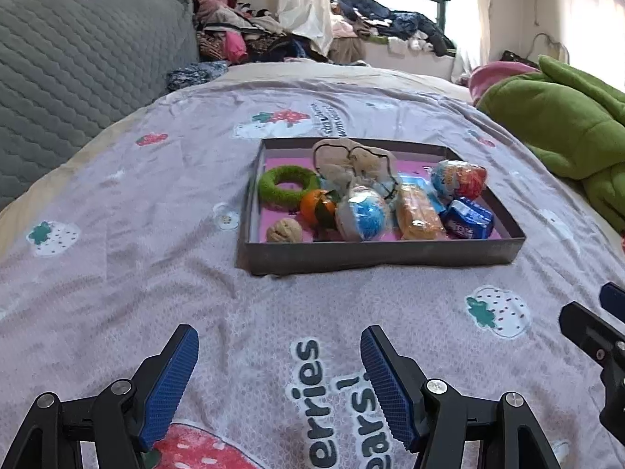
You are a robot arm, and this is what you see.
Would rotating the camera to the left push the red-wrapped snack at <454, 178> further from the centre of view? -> yes
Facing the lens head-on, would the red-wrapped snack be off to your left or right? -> left
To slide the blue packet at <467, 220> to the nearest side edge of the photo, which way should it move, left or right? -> right
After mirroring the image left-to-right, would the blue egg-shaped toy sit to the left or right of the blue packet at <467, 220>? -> right
